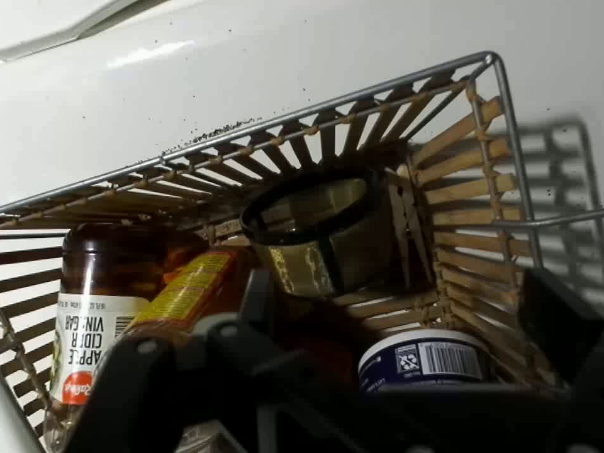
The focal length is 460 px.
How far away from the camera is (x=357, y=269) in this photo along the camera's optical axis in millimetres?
255

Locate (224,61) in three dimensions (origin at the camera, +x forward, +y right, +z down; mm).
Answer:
(315, -53, -112)

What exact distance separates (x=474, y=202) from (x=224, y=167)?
0.150 metres

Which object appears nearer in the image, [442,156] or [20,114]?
[442,156]

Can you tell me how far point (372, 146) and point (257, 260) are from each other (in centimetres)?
11.2

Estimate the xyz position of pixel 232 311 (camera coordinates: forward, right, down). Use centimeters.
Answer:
(26.7, -4.0, 4.9)

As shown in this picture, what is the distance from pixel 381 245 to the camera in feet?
0.870

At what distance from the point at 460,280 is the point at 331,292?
0.323ft

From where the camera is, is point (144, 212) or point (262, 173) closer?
point (262, 173)

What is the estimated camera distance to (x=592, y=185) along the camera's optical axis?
0.309 metres

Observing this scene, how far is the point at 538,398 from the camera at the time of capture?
0.310 ft

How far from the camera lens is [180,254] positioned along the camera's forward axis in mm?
333

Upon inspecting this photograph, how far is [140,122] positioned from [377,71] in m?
0.171

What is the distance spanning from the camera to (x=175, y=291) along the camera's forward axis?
26.5 centimetres

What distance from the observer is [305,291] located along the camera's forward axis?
257 mm

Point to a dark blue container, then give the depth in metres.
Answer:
(422, 362), 0.255 metres

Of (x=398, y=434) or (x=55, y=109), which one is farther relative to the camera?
(x=55, y=109)

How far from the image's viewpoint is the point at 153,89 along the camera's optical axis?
0.327 metres
